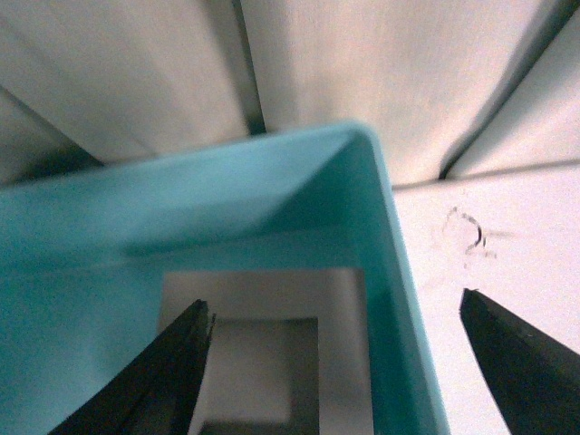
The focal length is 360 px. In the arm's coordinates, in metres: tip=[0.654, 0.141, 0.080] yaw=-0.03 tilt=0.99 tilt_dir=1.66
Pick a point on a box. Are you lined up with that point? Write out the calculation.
Box: at (263, 294)
Spot straight below the gripper: (331, 335)
Error right in the image ≈ -0.030 m
Error up in the image ≈ 0.017 m
Image right, in the arm's axes = (cos(yaw), sin(yaw)) = (cos(-0.03), sin(-0.03)) = (1.000, -0.030)
Image up, in the arm's axes = (-sin(yaw), cos(yaw)) = (0.030, 1.000)
Move = error right × image right + error up × image up = -0.030 × (1.000, -0.030) + 0.017 × (0.030, 1.000) = (-0.029, 0.018) m
Target = tip + move = (0.654, 0.141) + (-0.029, 0.018) = (0.625, 0.159) m
Distance to move = √((-0.029)² + 0.018²) = 0.034 m
Lined up (within 0.02 m)? 0.034 ≥ 0.02, so no
